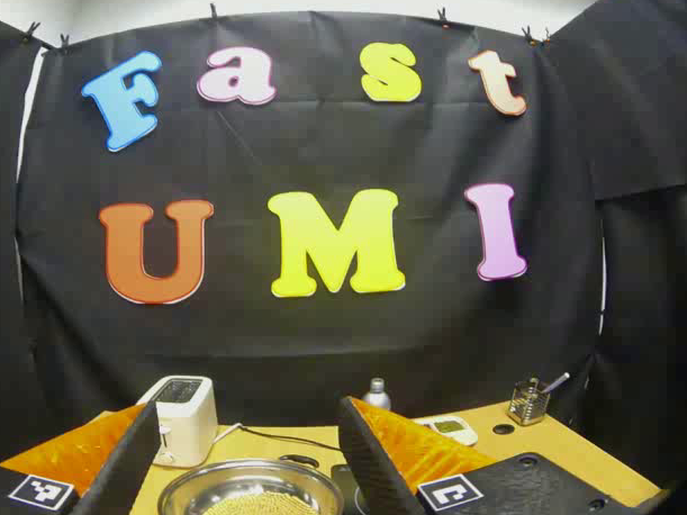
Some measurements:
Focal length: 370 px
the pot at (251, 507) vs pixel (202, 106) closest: pot at (251, 507)
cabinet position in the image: Can't see any cabinet
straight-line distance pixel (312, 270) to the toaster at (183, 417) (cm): 51.7
